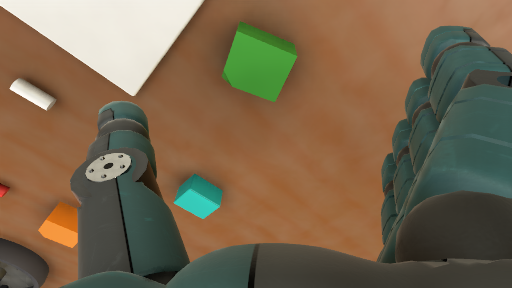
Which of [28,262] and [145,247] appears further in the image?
[28,262]

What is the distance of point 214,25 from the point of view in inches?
9.70

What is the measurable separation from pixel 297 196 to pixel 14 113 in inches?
14.51

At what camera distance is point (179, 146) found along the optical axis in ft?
1.098

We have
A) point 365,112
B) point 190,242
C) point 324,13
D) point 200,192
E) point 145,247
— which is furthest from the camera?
point 190,242

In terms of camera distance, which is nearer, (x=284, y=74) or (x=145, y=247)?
(x=145, y=247)

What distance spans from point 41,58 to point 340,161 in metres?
0.352

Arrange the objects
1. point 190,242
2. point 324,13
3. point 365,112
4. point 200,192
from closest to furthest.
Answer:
point 324,13 < point 365,112 < point 200,192 < point 190,242

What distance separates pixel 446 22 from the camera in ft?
0.785

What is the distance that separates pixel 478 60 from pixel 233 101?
0.226m

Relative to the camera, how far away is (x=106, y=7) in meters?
0.234

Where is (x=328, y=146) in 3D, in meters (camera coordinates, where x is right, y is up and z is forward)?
(0.090, -0.003, 0.328)

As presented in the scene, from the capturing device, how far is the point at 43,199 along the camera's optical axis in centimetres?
40.5

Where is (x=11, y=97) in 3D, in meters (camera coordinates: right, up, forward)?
(-0.275, 0.052, 0.299)

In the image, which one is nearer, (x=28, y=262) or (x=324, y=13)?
(x=324, y=13)

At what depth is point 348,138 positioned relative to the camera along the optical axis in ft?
1.050

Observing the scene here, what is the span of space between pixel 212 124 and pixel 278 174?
114 millimetres

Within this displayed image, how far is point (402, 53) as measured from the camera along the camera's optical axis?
257 millimetres

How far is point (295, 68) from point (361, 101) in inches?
3.28

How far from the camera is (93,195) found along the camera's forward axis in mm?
103

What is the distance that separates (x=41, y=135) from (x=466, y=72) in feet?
1.362

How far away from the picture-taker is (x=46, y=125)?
1.053ft

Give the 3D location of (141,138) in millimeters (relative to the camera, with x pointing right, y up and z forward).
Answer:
(-61, 3, 141)
